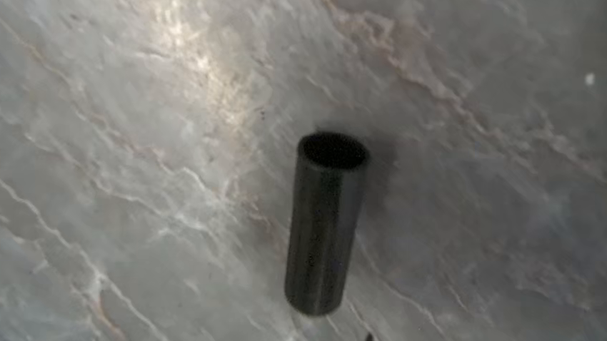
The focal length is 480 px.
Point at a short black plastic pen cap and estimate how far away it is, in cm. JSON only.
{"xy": [329, 241], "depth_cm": 9.2}
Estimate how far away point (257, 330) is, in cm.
12.0
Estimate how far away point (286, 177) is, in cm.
10.3
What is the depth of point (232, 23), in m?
0.092
